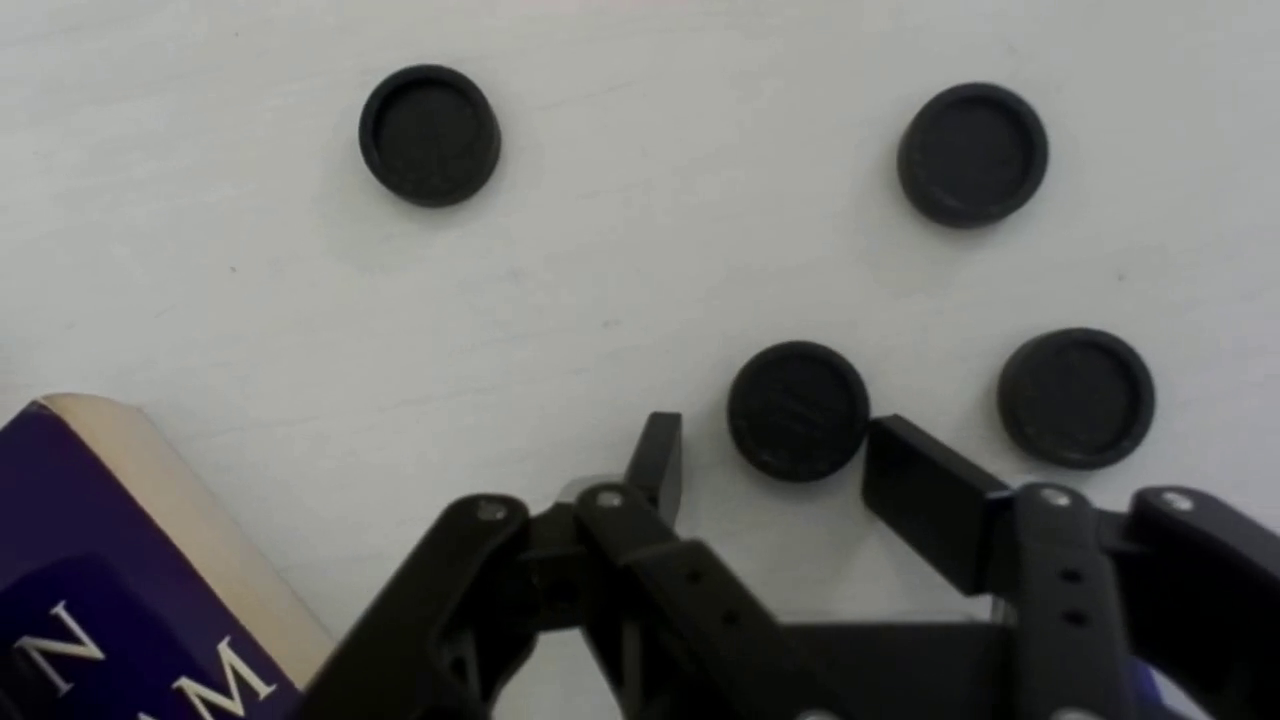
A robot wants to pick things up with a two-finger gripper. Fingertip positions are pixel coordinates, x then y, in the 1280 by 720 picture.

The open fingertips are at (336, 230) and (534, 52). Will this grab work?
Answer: Yes

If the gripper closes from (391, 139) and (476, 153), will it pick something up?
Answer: No

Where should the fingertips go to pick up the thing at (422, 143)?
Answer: [[355, 222], [514, 59]]

